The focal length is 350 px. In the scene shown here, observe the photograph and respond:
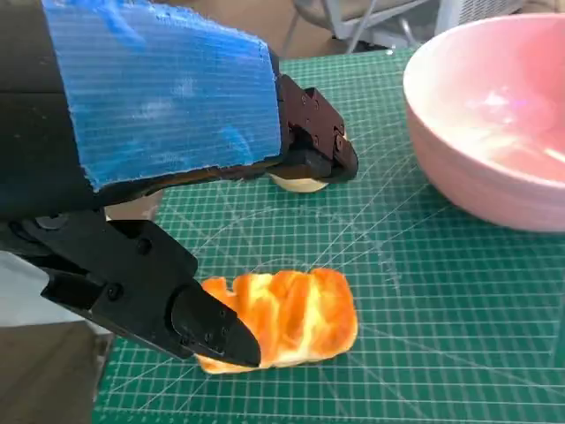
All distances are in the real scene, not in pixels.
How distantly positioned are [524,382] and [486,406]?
29 mm

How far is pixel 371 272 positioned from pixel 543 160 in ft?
0.614

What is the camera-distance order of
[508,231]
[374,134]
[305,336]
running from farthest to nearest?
[374,134]
[508,231]
[305,336]

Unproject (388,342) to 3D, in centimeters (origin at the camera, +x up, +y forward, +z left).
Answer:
(-8.6, 23.2, -7.2)

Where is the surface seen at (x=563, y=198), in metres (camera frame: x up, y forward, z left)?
(0.009, 0.183, -0.151)

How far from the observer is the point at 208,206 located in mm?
329

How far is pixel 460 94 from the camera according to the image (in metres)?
0.303

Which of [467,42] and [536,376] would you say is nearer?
[536,376]

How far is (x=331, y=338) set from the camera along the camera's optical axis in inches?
8.12

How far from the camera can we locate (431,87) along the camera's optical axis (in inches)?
11.11

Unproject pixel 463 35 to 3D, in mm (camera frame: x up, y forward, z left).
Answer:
(144, 277, -147)

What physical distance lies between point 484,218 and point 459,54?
142 millimetres

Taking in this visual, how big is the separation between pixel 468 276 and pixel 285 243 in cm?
14.1

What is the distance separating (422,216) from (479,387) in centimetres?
13.1

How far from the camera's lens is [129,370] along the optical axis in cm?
24.4

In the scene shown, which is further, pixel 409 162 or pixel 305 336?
pixel 409 162

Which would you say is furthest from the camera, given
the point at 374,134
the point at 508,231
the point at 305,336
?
the point at 374,134

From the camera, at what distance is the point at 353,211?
0.302m

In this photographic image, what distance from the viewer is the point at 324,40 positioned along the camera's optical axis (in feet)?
4.973

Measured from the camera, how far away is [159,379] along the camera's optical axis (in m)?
0.238

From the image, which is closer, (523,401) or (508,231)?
(523,401)

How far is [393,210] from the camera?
0.975 ft

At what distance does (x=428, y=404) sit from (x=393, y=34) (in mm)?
1561
